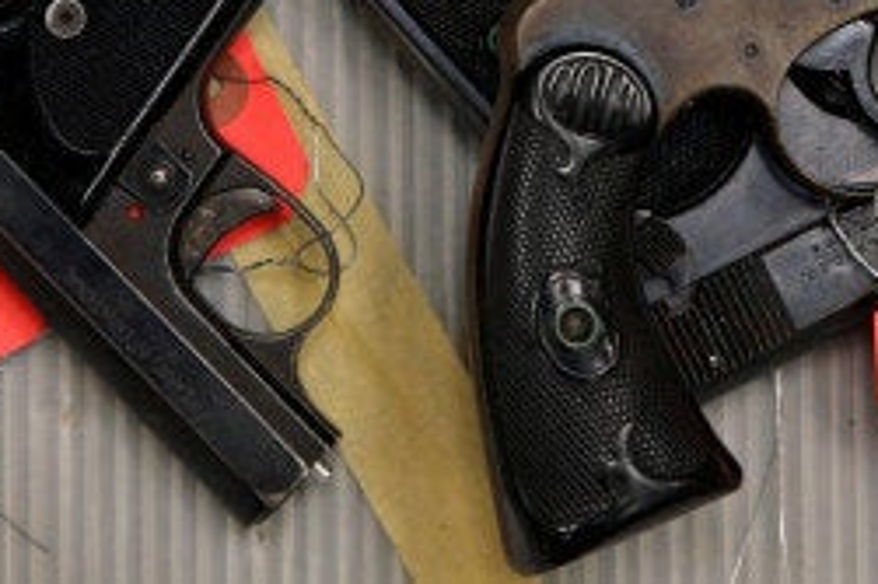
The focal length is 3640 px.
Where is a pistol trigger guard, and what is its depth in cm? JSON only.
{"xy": [302, 257], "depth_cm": 62.7}
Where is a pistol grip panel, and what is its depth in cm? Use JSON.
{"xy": [578, 330], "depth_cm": 58.0}
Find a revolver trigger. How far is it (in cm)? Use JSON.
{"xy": [851, 85], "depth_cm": 60.6}
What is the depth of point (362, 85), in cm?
63.0
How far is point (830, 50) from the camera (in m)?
0.606
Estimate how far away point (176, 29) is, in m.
0.614
